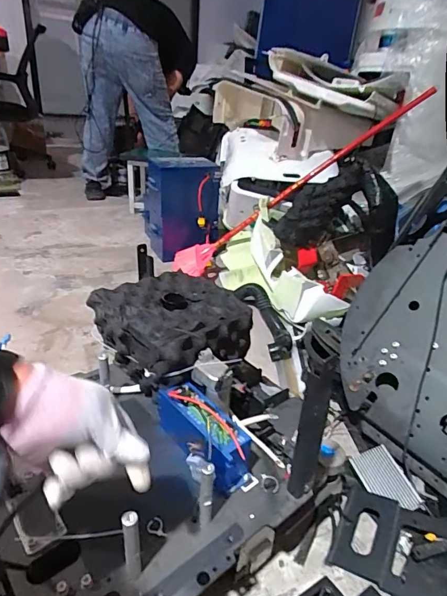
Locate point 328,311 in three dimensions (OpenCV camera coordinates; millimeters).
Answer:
(285, 37, 1119)

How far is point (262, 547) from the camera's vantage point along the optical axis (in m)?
0.585

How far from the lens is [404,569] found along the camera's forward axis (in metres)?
0.606

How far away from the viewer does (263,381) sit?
0.815m

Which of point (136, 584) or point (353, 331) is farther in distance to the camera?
point (353, 331)

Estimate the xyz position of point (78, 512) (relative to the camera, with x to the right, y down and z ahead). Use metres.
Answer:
(-0.182, 0.270, 0.515)

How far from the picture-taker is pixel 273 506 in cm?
52.9

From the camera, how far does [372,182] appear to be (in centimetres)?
115.9

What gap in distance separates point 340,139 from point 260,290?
0.773 m

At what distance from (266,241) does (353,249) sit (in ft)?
0.986

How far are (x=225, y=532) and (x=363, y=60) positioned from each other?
185.4cm

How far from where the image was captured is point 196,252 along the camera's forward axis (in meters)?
1.516

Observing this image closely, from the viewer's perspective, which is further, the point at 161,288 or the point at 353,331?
the point at 353,331

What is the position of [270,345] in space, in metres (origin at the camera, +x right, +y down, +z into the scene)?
(0.123, 0.123, 1.063)

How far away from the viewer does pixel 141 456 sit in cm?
35.1

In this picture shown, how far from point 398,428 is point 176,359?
1.496 feet

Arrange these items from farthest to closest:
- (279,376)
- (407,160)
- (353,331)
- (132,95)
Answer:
1. (132,95)
2. (407,160)
3. (279,376)
4. (353,331)

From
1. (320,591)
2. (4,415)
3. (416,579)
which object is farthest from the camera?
(416,579)

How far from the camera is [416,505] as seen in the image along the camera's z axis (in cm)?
71.2

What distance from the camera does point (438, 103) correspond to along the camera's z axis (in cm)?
158.2

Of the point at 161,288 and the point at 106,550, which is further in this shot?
the point at 161,288

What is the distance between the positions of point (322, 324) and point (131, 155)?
5.403 ft

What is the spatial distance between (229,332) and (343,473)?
375 millimetres
